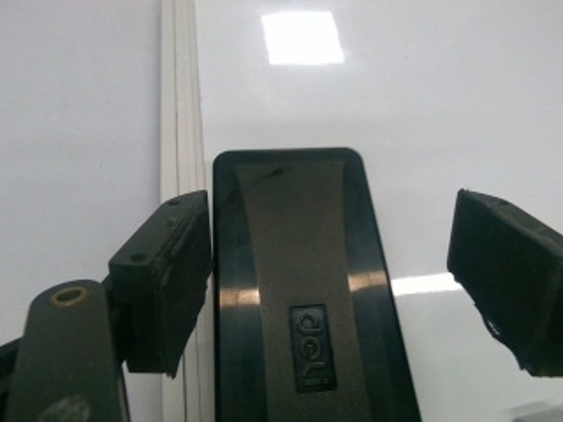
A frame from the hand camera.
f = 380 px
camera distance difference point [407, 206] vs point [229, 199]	1.6 inches
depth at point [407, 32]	8.3 inches
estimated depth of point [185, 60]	7.3 inches
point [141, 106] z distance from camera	7.3 inches
